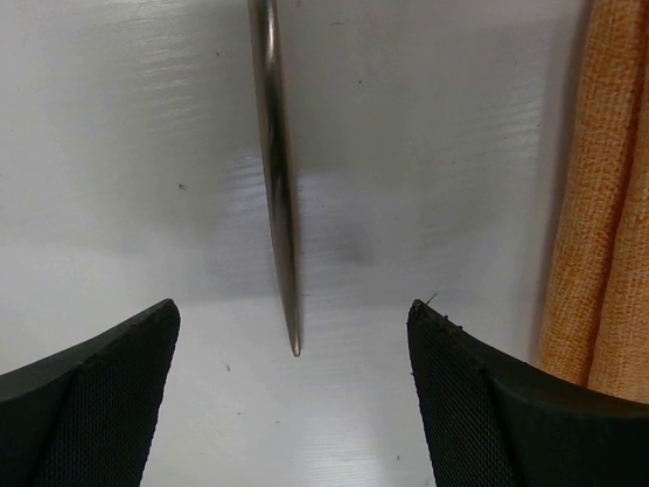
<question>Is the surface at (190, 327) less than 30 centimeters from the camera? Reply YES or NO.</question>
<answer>YES</answer>
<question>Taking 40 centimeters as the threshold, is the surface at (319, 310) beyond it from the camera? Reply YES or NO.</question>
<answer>NO</answer>
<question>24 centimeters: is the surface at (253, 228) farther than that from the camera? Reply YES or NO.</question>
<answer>NO</answer>
